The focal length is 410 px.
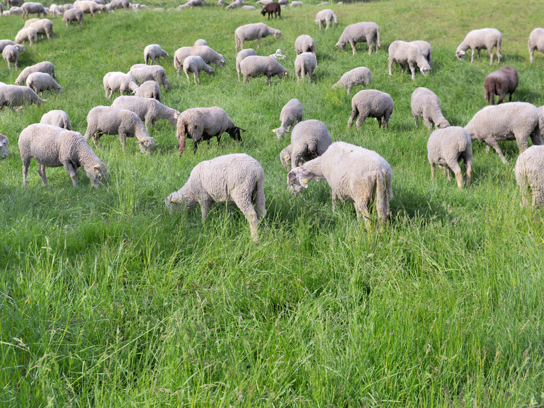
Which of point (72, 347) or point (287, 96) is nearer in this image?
point (72, 347)

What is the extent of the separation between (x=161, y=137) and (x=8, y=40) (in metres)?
14.6

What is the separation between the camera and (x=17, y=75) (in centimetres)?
1702

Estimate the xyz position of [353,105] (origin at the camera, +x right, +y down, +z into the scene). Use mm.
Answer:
(1981, -2419, 10343)

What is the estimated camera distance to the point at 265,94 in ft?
41.4

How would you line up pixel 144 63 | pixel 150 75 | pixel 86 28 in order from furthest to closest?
pixel 86 28
pixel 144 63
pixel 150 75

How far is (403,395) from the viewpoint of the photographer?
242 centimetres

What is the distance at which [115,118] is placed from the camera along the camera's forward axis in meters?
8.76

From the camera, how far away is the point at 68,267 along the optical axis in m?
3.41

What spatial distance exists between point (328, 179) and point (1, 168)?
19.3ft

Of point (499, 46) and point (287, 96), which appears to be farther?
point (499, 46)

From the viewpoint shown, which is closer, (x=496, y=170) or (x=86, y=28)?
(x=496, y=170)

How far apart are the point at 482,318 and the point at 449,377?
65 centimetres

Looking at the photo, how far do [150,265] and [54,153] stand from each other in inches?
162

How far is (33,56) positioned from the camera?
18.7 metres

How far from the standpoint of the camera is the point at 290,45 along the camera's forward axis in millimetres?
18741

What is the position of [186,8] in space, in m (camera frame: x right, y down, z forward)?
(-6.08, -13.93, 29.12)

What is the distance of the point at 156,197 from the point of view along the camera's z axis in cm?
568

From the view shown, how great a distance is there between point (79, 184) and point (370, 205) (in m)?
4.71

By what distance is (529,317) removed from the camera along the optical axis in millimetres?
2941

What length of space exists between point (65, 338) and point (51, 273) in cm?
61

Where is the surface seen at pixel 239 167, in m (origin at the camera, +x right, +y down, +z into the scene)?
(-0.40, -0.44, 4.95)

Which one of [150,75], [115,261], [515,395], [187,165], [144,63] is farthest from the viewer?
[144,63]
